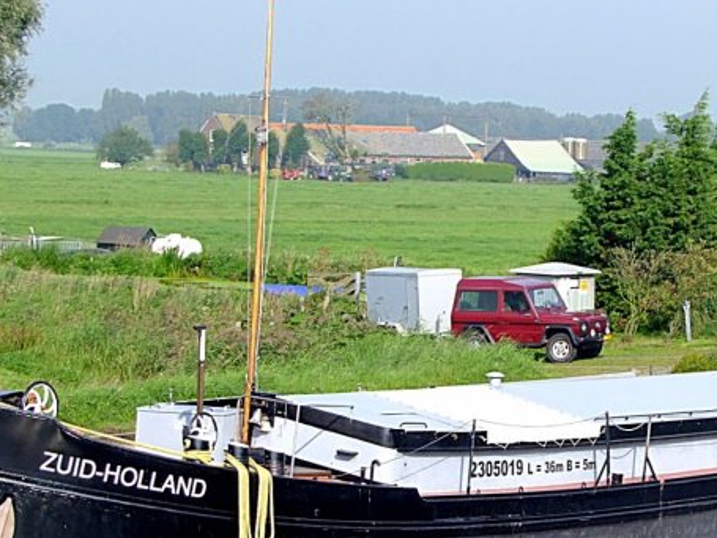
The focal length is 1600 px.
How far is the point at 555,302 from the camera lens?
117 ft

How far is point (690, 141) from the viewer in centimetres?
4157

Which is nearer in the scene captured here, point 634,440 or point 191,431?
point 191,431

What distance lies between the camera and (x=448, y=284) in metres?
37.8

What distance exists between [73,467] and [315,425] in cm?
363

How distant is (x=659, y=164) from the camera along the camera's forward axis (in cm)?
4098

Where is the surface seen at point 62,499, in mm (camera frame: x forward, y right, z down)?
(14522, -2647, 2068)

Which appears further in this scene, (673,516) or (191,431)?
(673,516)

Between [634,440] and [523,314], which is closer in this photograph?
[634,440]

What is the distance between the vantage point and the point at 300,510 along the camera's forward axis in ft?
50.3

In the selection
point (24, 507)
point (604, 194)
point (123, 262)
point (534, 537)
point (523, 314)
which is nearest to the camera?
point (24, 507)

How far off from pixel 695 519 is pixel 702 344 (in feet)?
63.4

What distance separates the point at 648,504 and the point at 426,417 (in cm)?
279

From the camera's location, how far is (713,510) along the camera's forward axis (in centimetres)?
1909

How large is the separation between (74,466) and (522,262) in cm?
5079

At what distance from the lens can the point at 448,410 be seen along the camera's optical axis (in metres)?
18.9

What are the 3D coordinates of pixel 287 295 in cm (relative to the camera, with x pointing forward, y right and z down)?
(3598, -157, 61)

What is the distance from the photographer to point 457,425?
17.9 metres

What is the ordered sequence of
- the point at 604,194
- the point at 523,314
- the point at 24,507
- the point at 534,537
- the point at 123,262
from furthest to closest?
the point at 123,262, the point at 604,194, the point at 523,314, the point at 534,537, the point at 24,507

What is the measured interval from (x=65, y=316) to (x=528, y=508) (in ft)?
62.8

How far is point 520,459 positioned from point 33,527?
5.63 meters

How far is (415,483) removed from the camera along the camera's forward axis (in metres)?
16.9

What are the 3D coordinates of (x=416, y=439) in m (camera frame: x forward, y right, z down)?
(16.98, 0.62, 1.81)
